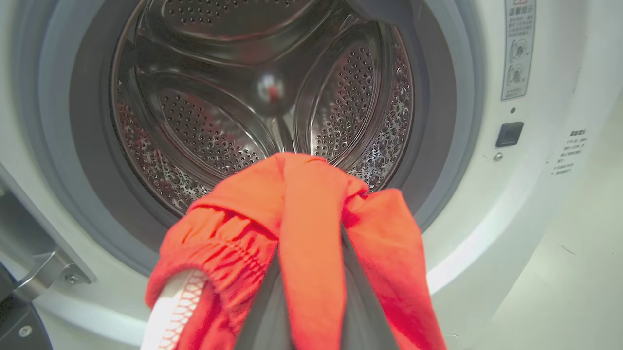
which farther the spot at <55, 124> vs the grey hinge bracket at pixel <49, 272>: The grey hinge bracket at pixel <49, 272>
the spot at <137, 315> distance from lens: 228mm
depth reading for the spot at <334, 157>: 555mm
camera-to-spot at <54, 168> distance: 148mm
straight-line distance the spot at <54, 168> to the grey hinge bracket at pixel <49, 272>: 89mm
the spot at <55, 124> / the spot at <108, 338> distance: 210mm
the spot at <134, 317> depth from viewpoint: 228mm
